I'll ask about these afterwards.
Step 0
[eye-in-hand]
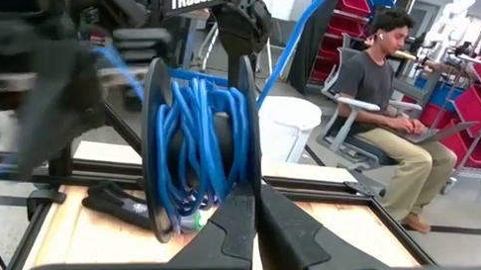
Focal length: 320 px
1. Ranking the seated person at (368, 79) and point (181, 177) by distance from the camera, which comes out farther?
The seated person at (368, 79)
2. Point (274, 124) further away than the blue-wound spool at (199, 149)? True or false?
True
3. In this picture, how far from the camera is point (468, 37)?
3.173 m
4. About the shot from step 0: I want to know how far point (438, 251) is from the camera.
2.091 m
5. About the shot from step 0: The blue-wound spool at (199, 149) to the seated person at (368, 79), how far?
2.214 m
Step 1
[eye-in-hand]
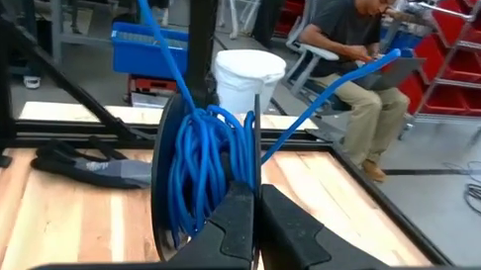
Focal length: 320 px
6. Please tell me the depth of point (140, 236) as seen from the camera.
0.471 m
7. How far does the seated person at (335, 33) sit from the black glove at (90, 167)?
1.908 m
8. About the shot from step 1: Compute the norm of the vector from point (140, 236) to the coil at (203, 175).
0.409 m
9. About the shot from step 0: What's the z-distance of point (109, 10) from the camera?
0.277 m
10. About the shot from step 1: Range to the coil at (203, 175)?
0.112 m
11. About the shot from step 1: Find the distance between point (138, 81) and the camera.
2.123 m
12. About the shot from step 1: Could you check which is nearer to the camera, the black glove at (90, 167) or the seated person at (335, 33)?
The black glove
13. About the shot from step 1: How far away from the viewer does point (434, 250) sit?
0.584 m
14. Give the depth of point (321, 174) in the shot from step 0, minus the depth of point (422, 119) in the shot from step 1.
-2.124 m
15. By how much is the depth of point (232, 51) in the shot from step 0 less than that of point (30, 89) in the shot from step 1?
1.606 m
